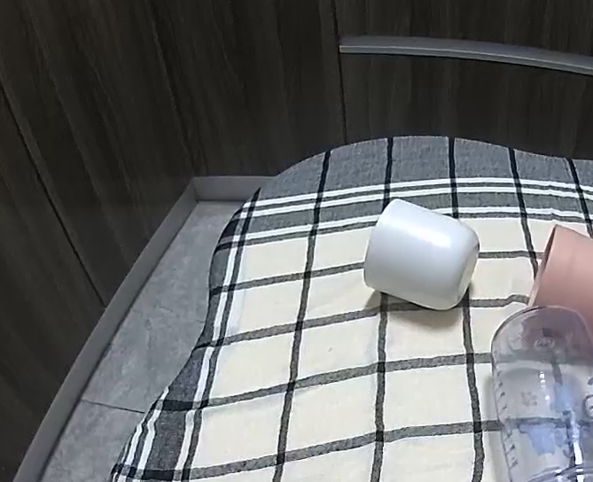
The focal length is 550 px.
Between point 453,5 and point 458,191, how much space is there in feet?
1.916

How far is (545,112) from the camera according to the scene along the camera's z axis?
38.35 inches

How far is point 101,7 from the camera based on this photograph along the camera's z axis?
0.910 m

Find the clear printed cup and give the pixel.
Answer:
(555, 421)

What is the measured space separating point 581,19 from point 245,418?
35.40 inches

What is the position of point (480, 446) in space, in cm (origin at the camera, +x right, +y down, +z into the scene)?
(10.9, 12.0, 29.3)

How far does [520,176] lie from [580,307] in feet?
0.739

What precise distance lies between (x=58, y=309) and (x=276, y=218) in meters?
0.571

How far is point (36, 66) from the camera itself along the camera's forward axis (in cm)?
78.2

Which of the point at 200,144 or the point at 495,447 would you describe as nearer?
the point at 495,447

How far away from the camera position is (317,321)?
0.389 metres

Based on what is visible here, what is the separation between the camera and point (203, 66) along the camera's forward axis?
3.720 ft

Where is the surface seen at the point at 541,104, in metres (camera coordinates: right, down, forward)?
(0.458, -0.286, 0.966)

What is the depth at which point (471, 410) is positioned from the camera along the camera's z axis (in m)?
0.313

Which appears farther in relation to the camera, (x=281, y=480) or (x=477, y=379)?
(x=477, y=379)

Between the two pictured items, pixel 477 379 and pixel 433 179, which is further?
pixel 433 179

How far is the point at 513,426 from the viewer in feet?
0.835

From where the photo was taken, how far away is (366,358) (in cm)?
35.6
